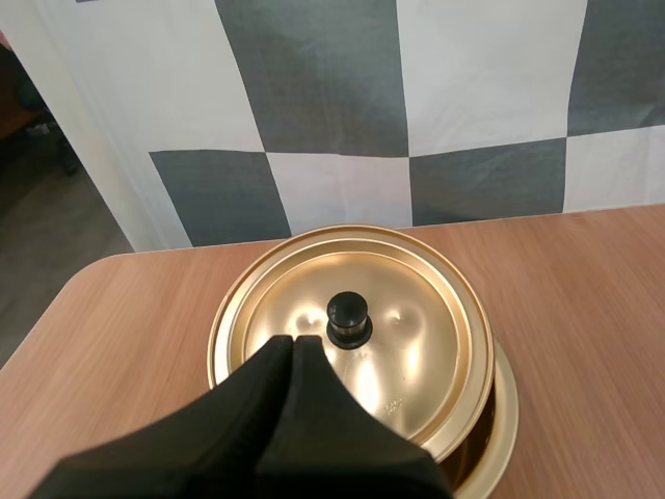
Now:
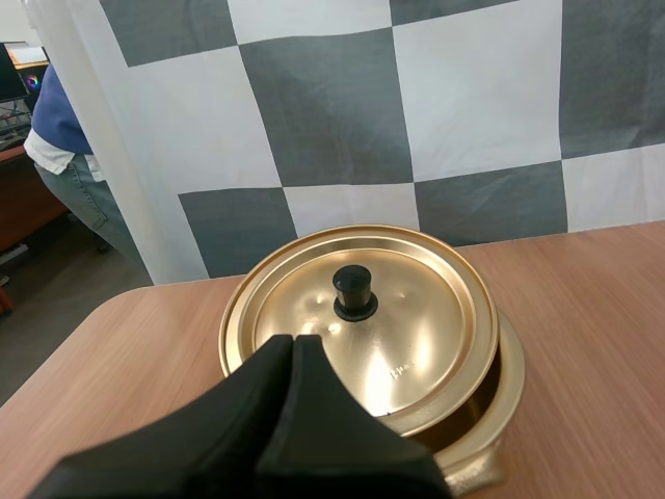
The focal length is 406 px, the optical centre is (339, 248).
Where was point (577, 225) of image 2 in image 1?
[572, 205]
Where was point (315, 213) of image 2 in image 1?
[301, 181]
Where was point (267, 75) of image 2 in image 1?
[247, 27]
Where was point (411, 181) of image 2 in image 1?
[407, 155]
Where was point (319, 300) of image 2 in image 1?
[311, 321]
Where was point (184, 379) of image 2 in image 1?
[171, 370]
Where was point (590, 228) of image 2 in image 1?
[585, 208]
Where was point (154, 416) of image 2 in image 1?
[143, 411]
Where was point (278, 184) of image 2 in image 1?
[261, 149]
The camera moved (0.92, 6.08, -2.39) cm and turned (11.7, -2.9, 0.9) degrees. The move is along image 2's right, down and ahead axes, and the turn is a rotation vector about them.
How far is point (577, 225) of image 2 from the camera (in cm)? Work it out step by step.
Match in image 1: (572, 205)
Lens distortion: small
Without the rotation = (572, 205) rotated by (-11.7, 2.9, -0.9) degrees = (600, 284)
Disparity in y = 284 - 225 = 59 px
Pixels from centre = 284 - 248 = 36 px
Depth = (focal length * move down - pixels from centre * move ahead) / disparity = (406 * 6.08 - 36 * (-2.39)) / 59 = (2468.48 - (-86.04)) / 59 = 2554.52 / 59 = 43.3 cm
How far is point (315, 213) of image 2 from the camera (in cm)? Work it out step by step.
Match in image 1: (301, 181)
Lens distortion: small
Without the rotation = (301, 181) rotated by (-11.7, 2.9, -0.9) degrees = (322, 265)
Disparity in y = 265 - 213 = 52 px
Pixels from centre = 265 - 248 = 17 px
Depth = (focal length * move down - pixels from centre * move ahead) / disparity = (406 * 6.08 - 17 * (-2.39)) / 52 = (2468.48 - (-40.63)) / 52 = 2509.11 / 52 = 48.3 cm
